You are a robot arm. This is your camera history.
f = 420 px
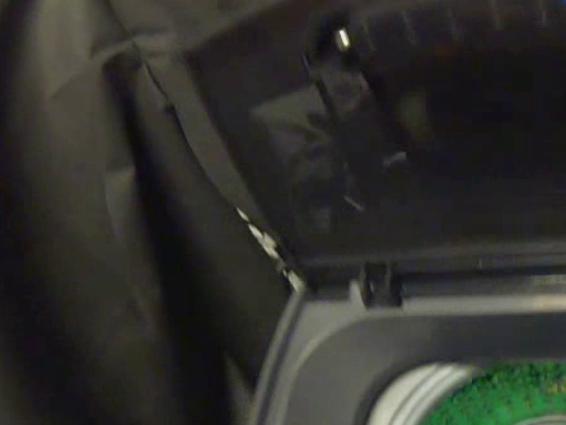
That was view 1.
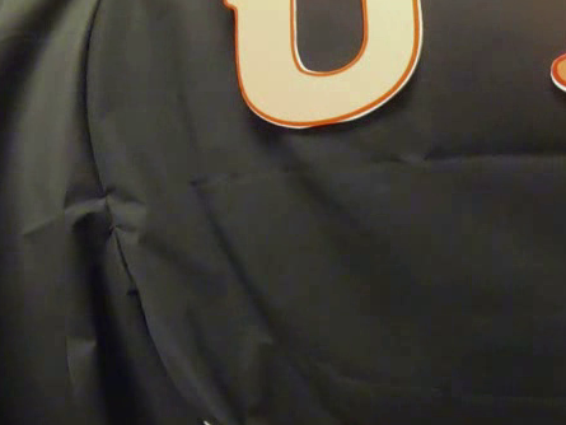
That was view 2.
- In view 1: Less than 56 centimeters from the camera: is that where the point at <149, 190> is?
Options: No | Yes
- No
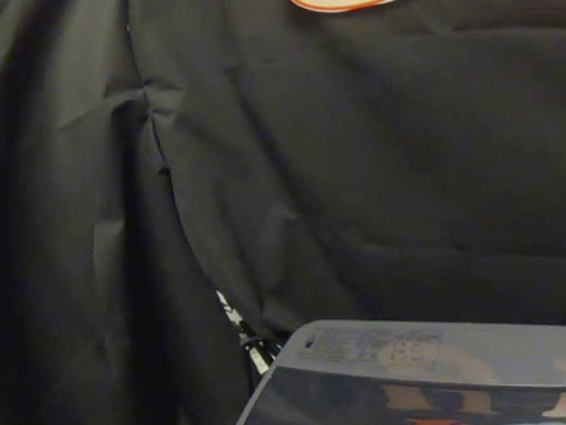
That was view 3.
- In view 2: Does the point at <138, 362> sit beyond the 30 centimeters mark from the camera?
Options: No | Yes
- Yes
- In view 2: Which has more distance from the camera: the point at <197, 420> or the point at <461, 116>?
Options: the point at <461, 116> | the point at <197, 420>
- the point at <197, 420>
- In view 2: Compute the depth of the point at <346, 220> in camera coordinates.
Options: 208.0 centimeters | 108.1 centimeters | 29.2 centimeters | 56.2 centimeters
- 56.2 centimeters
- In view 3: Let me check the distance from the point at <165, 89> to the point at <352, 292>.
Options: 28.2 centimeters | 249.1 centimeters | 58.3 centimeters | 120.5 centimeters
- 58.3 centimeters
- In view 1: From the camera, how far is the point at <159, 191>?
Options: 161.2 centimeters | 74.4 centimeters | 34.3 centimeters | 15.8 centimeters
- 74.4 centimeters
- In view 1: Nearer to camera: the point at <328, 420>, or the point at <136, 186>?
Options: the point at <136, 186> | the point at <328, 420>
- the point at <328, 420>
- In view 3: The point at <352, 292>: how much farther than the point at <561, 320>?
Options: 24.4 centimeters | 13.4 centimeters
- 24.4 centimeters
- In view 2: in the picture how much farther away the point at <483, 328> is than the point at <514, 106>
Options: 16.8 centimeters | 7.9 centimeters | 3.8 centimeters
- 7.9 centimeters
